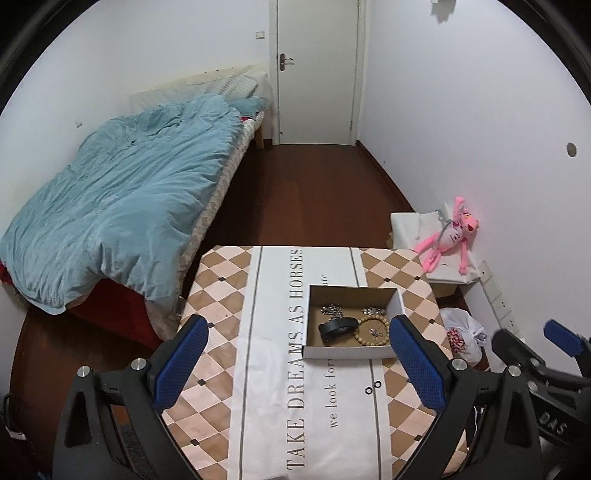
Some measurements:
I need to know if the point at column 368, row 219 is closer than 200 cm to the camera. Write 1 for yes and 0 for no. 1
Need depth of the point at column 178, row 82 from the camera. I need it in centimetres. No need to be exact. 158 cm
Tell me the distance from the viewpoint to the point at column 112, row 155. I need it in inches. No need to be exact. 41 in
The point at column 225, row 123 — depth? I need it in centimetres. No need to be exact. 107 cm
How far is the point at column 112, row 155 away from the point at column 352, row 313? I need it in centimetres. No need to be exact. 168 cm
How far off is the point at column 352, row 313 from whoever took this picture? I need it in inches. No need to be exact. 17 in
